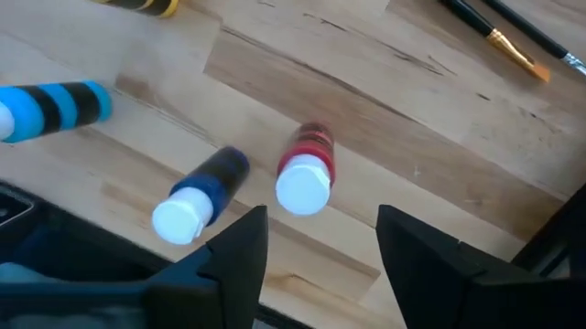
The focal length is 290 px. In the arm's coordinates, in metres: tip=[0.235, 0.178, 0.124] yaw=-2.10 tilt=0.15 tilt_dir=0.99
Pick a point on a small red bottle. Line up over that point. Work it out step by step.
Small red bottle: pixel (306, 169)
Spot straight below the gripper: (331, 170)
Offset right in the image: about -0.012 m
Offset up in the image: about 0.003 m
Image right, in the arm's axes = (cos(yaw), sin(yaw)) = (cos(-2.10), sin(-2.10)) = (-0.505, -0.863)
Image up, in the arm's axes = (-sin(yaw), cos(yaw)) = (0.863, -0.505)
Move = offset right * image right + offset up * image up = -0.012 * (-0.505, -0.863) + 0.003 * (0.863, -0.505) = (0.009, 0.009) m
New position = tip + move = (0.235, 0.178) + (0.009, 0.009) = (0.244, 0.187) m
Distance to move = sqrt(0.009^2 + 0.009^2) = 0.013 m
Lined up to begin with (within 0.02 m)? 0.013 < 0.02, so yes
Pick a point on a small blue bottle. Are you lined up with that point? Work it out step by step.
Small blue bottle: pixel (202, 193)
Spot straight below the gripper: (331, 170)
Offset right in the image: about -0.076 m
Offset up in the image: about -0.021 m
Image right, in the arm's axes = (cos(yaw), sin(yaw)) = (cos(-2.10), sin(-2.10)) = (-0.505, -0.863)
Image up, in the arm's axes = (-sin(yaw), cos(yaw)) = (0.863, -0.505)
Move = offset right * image right + offset up * image up = -0.076 * (-0.505, -0.863) + (-0.021) * (0.863, -0.505) = (0.020, 0.076) m
New position = tip + move = (0.235, 0.178) + (0.020, 0.076) = (0.255, 0.254) m
Distance to move = sqrt(0.020^2 + 0.076^2) = 0.079 m
Lined up (within 0.02 m)? 0.079 >= 0.02, so no
